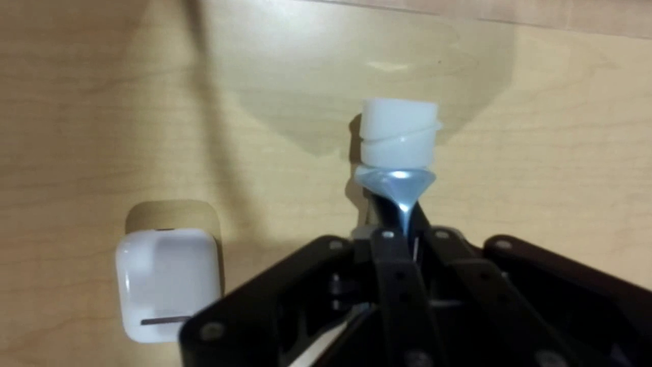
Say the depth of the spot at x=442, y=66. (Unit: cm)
17.9 cm
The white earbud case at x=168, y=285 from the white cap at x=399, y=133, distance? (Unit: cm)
12.1 cm
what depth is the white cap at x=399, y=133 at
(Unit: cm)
14.7 cm
